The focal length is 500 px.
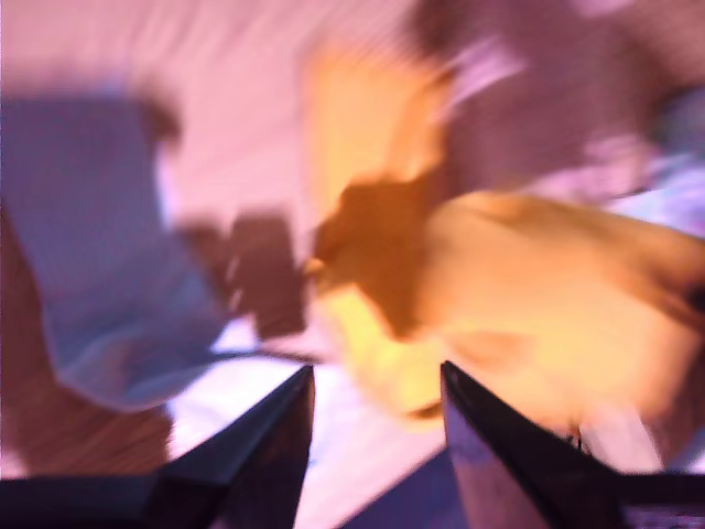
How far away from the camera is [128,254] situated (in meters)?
0.233

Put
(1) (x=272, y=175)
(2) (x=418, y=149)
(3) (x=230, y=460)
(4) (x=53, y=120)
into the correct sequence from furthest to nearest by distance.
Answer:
(2) (x=418, y=149)
(1) (x=272, y=175)
(4) (x=53, y=120)
(3) (x=230, y=460)

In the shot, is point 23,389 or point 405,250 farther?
point 405,250

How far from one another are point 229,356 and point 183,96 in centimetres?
13.0

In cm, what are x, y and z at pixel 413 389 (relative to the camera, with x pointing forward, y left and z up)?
(29.5, -3.2, -7.0)

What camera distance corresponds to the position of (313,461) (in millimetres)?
271

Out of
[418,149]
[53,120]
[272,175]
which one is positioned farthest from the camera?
[418,149]

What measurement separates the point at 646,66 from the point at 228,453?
1.341 feet

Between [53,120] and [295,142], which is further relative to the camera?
[295,142]

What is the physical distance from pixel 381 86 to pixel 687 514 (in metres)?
0.271

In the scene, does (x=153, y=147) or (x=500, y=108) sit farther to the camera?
(x=500, y=108)

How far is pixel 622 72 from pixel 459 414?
1.136 ft

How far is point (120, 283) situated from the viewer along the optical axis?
9.12 inches

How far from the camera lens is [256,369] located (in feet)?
0.801

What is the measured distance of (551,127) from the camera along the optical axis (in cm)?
31.3

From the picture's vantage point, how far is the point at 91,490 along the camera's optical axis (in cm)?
5.7

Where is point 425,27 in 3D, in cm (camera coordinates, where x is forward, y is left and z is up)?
(29.8, -3.9, 14.5)

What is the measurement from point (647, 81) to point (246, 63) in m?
0.294

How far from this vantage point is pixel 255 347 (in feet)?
0.845

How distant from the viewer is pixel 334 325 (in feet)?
0.907

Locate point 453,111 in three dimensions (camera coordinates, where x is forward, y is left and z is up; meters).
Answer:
(0.306, -0.057, 0.097)

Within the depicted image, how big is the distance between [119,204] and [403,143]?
0.156 metres

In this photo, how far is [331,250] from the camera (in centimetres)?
27.6
